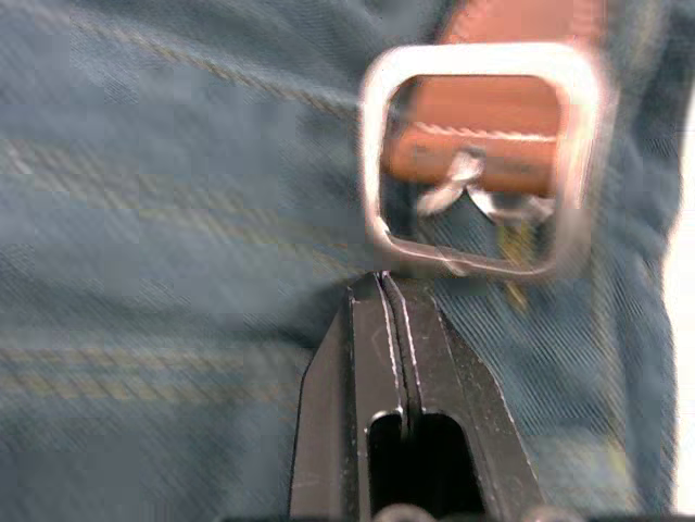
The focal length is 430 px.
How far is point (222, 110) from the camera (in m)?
0.096
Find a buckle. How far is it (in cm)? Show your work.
Location: (558, 64)
Opposite edges: (477, 274), (485, 43)
Apparent span = √((485 − 477)² + (274 − 43)²) = 231 px
Actual span ≈ 4.6 cm
Distance = focal length × actual span ÷ apparent span = 430 × 4.6 ÷ 231 = 8.6 cm
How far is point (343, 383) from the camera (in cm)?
6.4
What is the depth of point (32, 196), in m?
0.081
